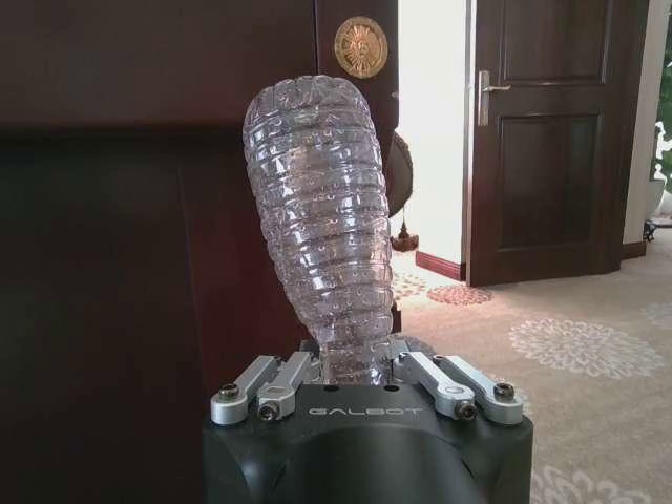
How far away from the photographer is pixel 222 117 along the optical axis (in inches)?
11.42

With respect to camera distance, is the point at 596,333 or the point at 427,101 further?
the point at 427,101

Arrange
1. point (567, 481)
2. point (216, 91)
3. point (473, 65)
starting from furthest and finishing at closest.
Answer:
point (473, 65)
point (567, 481)
point (216, 91)

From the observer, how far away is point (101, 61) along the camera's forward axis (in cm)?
25.7

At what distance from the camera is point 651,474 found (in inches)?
31.59

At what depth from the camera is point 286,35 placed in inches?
11.33

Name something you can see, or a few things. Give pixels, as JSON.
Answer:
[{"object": "clear ribbed plastic bottle", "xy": [322, 226]}]

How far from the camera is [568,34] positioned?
180.7 centimetres

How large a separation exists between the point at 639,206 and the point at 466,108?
1.26 m

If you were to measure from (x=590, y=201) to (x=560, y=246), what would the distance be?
0.26m

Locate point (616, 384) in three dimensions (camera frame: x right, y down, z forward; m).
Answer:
(0.775, 0.355, 1.107)

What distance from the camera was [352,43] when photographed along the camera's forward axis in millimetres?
307

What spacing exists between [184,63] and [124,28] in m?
0.04

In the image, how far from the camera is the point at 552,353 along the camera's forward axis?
129.5 centimetres

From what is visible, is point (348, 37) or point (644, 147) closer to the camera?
point (348, 37)

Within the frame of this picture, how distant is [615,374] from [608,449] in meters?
0.37

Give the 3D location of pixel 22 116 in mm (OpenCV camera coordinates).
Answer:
(-192, -86, 251)

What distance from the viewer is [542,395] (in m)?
1.08
